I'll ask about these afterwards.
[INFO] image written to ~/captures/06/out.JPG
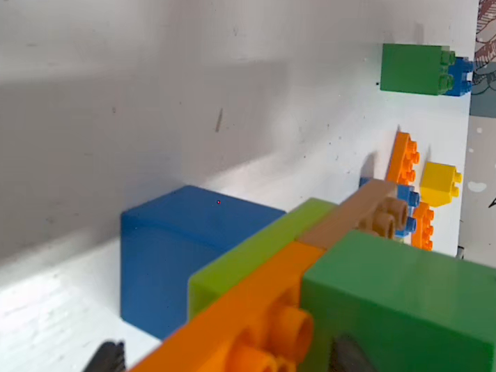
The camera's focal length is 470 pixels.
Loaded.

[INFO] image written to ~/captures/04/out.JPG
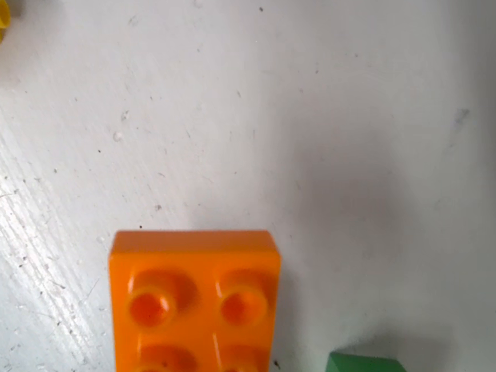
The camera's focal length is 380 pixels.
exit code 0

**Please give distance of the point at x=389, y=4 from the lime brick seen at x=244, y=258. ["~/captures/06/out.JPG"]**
10.6 inches.

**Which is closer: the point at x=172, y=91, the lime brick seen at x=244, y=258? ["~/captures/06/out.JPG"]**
The lime brick seen at x=244, y=258.

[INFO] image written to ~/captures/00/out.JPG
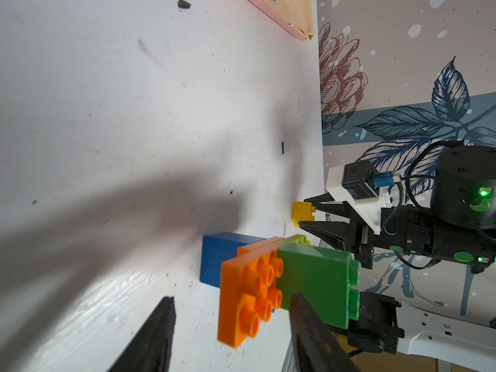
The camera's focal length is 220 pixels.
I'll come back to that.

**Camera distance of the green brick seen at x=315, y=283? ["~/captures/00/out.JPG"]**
4.8 inches.

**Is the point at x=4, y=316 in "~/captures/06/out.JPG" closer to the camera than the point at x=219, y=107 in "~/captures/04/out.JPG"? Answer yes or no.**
Yes.

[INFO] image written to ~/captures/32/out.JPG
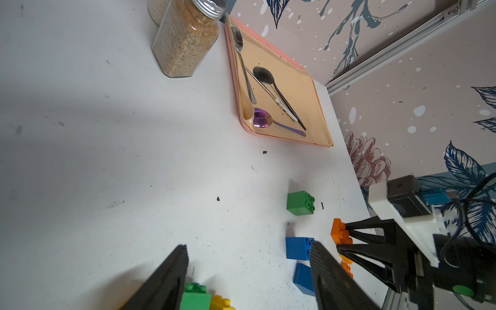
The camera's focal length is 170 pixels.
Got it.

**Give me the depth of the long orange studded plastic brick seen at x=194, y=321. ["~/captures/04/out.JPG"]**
2.9 inches.

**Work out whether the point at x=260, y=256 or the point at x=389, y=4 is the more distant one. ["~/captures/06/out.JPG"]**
The point at x=389, y=4.

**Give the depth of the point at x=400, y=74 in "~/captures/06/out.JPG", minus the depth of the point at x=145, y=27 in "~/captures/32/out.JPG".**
2.9 inches.

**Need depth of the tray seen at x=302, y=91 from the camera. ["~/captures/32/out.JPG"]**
21.3 inches.

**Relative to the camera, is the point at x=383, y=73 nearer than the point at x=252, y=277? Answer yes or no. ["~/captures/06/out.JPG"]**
No.

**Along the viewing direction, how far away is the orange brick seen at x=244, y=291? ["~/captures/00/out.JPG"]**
3.9 inches.

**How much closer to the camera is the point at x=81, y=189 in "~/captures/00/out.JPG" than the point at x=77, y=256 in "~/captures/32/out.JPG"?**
2.2 inches.

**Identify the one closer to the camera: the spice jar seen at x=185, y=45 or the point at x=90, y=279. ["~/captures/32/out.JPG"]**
The point at x=90, y=279.

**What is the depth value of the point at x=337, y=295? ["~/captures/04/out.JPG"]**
6.8 inches.

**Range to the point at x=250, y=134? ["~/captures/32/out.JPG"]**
13.1 inches.

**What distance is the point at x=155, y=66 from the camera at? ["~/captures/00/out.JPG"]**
4.7 inches.

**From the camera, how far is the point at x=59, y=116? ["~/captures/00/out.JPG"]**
3.1 inches.

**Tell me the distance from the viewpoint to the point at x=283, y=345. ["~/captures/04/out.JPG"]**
6.9 inches.

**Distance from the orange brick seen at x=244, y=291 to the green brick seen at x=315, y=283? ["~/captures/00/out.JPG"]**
1.8 inches.

